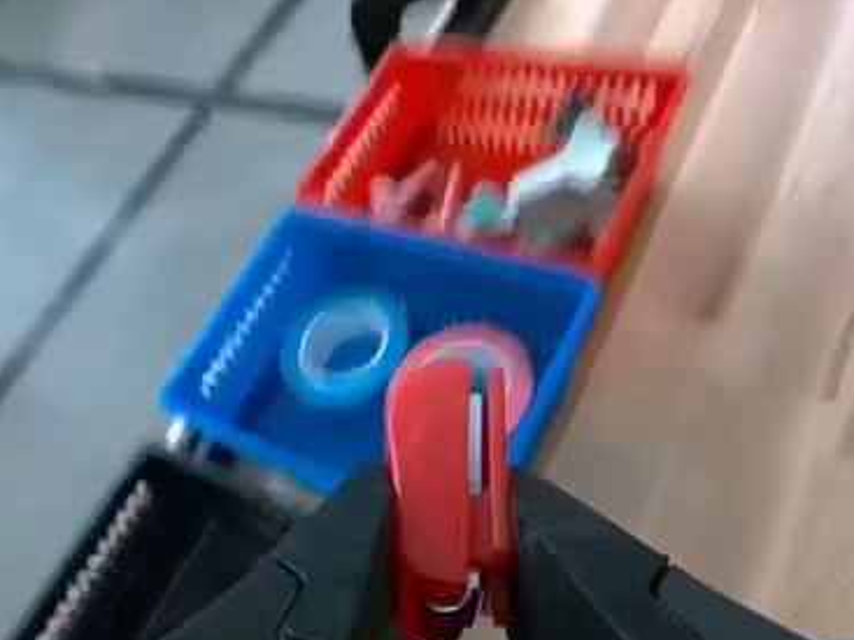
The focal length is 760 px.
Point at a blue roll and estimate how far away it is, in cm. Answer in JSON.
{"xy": [352, 322], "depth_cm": 35.4}
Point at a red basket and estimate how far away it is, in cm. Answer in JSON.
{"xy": [459, 101], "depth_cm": 39.7}
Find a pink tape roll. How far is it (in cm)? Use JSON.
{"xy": [487, 345], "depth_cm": 31.4}
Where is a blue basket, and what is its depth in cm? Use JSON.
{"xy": [326, 257], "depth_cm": 36.4}
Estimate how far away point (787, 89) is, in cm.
37.2
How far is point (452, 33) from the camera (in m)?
0.451
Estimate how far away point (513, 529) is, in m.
0.090
